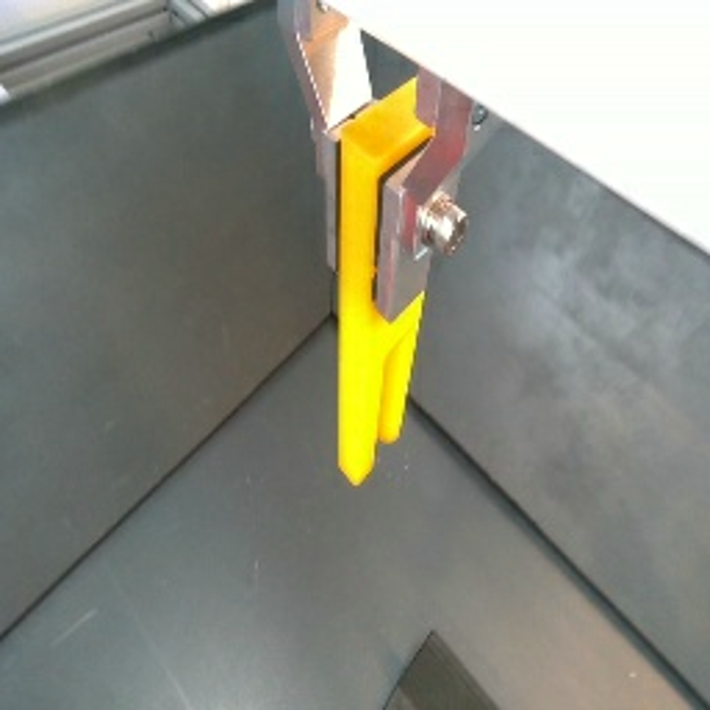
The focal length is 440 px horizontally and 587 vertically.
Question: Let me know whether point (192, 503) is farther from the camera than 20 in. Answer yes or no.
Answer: No.

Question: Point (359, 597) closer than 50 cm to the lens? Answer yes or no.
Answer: Yes.

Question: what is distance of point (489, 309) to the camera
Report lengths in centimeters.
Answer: It's about 37.4 cm away.

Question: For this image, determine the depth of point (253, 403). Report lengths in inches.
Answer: Looks like 15.3 in.

